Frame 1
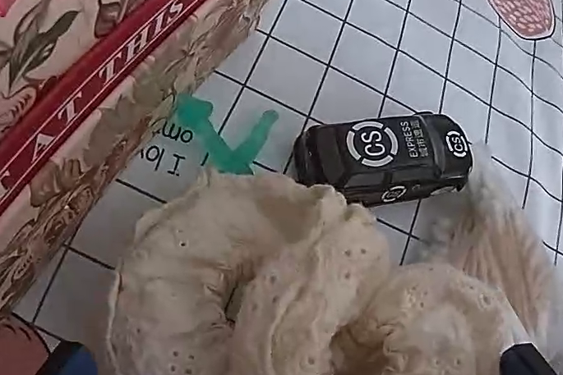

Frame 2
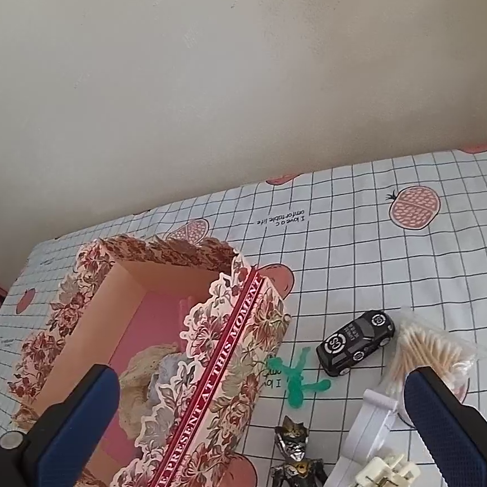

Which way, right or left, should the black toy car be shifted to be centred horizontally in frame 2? left
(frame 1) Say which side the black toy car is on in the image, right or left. right
